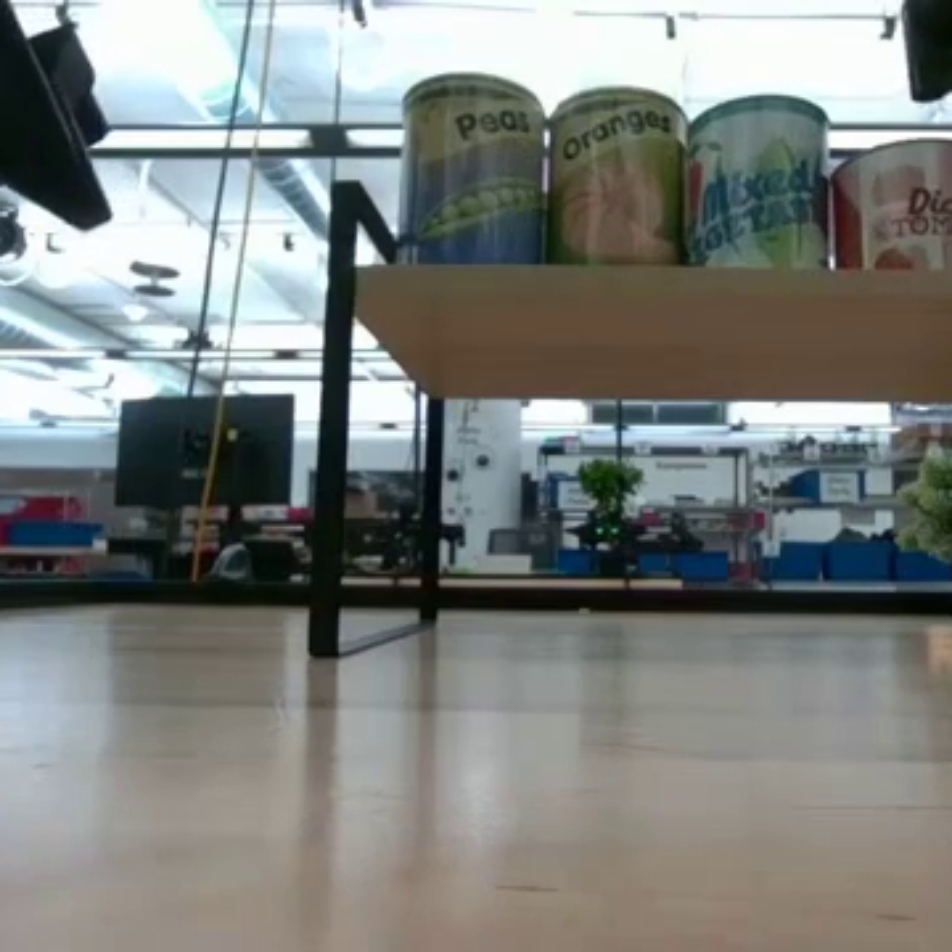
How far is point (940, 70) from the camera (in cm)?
40.6
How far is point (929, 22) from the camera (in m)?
0.384
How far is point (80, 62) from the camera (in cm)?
29.8
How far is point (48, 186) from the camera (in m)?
0.264
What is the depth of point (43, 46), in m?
0.280
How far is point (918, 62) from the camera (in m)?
0.397
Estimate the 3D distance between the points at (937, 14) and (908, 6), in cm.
1.4
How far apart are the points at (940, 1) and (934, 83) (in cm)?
5.6
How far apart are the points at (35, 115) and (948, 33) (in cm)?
35.7
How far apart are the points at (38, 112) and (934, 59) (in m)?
0.362
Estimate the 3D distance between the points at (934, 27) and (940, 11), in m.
0.013
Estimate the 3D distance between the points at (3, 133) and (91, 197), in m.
0.037
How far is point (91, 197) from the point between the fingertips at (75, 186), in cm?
1.5
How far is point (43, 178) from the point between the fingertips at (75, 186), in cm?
2.3
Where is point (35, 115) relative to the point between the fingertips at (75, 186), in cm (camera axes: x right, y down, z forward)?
0.0, -1.3, -1.9
